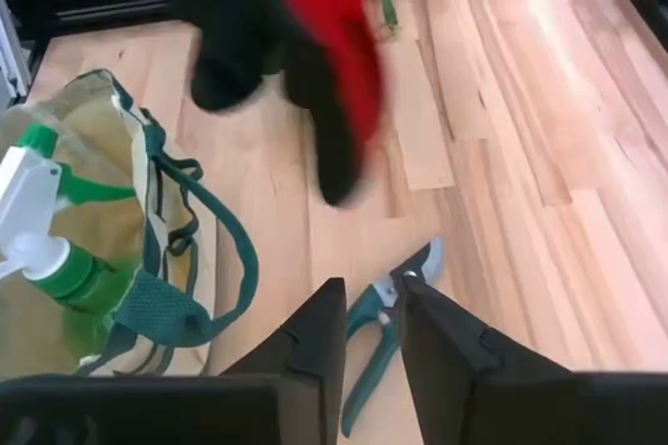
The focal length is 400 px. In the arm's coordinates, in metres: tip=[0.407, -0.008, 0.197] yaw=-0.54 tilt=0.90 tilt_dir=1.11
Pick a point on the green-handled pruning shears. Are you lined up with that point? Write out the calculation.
Green-handled pruning shears: at (370, 375)
Spot straight below the gripper: (380, 398)
Error right in the picture ≈ -0.007 m
Error up in the picture ≈ 0.014 m
Picture right, in the arm's axes = (cos(yaw), sin(yaw)) = (cos(-0.54), sin(-0.54)) = (0.858, -0.514)
Picture up, in the arm's axes = (-sin(yaw), cos(yaw)) = (0.514, 0.858)
Move = error right · picture right + error up · picture up = -0.007 · (0.858, -0.514) + 0.014 · (0.514, 0.858) = (0.001, 0.016) m
Goal = tip + move = (0.407, -0.008) + (0.001, 0.016) = (0.408, 0.008) m
Distance to move = √(0.001² + 0.016²) = 0.016 m
Lined up (within 0.02 m)? 0.016 < 0.02, so yes
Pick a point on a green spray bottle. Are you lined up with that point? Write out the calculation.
Green spray bottle: at (35, 247)
Spot straight below the gripper: (380, 398)
Error right in the picture ≈ -0.172 m
Error up in the picture ≈ 0.053 m
Picture right, in the arm's axes = (cos(yaw), sin(yaw)) = (cos(-0.54), sin(-0.54)) = (0.858, -0.514)
Picture up, in the arm's axes = (-sin(yaw), cos(yaw)) = (0.514, 0.858)
Move = error right · picture right + error up · picture up = -0.172 · (0.858, -0.514) + 0.053 · (0.514, 0.858) = (-0.120, 0.134) m
Goal = tip + move = (0.407, -0.008) + (-0.120, 0.134) = (0.287, 0.126) m
Distance to move = √((-0.120)² + 0.134²) = 0.180 m
Lined up (within 0.02 m)? 0.180 ≥ 0.02, so no
